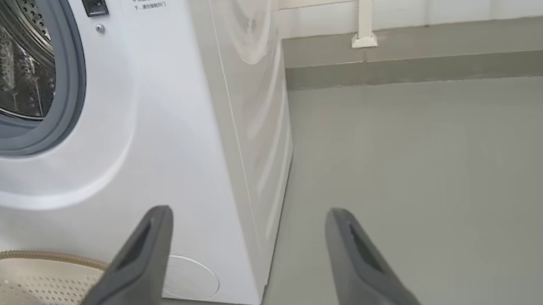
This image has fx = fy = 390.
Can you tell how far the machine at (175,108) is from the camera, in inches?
The machine at (175,108) sits 14.7 in from the camera.
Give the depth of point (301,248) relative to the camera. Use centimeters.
Relative to the camera, point (301,248) sits at a depth of 66.0 cm.
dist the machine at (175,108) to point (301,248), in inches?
Point (301,248) lies at a distance from the machine at (175,108) of about 15.0 in.
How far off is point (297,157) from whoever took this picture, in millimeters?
Along the camera's viewing axis, point (297,157) is 874 mm out.
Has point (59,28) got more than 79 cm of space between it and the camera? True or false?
false
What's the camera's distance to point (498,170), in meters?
Seen from the camera, point (498,170) lies at a depth of 0.752 m.
